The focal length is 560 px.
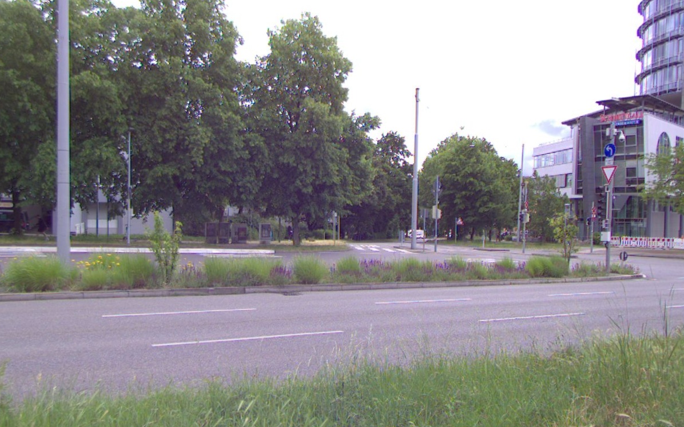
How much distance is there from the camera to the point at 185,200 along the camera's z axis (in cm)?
3393

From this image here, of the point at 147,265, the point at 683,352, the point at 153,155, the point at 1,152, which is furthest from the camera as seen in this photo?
the point at 153,155

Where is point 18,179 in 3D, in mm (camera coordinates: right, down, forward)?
(-17047, -1710, 28482)

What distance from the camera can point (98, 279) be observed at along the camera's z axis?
12874 mm

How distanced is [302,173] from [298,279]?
1815 cm

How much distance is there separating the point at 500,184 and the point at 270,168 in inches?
1405

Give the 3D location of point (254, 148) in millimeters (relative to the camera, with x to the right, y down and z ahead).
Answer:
(-5281, -3733, 33456)

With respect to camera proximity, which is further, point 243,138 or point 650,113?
point 650,113

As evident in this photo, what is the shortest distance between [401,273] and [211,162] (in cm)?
1814

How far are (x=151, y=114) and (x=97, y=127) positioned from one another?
10.5 feet

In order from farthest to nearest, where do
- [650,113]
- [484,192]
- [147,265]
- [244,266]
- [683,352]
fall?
[650,113]
[484,192]
[244,266]
[147,265]
[683,352]

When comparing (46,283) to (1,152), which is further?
(1,152)

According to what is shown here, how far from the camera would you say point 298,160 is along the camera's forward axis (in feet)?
110

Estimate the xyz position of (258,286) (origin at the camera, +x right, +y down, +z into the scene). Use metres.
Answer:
(-2.24, 1.85, 14.73)

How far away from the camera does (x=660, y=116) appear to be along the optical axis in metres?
70.4

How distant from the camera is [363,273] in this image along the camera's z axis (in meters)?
17.2

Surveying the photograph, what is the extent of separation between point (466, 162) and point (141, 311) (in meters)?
56.7

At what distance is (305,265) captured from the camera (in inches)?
638

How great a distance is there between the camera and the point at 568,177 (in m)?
73.9

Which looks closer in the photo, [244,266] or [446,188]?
[244,266]

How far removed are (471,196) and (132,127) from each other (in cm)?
4965

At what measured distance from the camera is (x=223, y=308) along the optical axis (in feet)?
35.0

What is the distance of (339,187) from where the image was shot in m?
36.3
